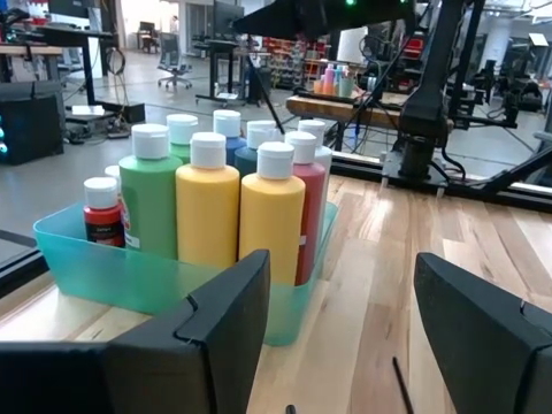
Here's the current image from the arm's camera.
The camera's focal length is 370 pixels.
Query: The bin @ 286,313 — left of the gripper or not?
Result: yes
Query: By how much should the gripper move forward to bring its tips level with the bin @ 286,313?
Result: 168 mm
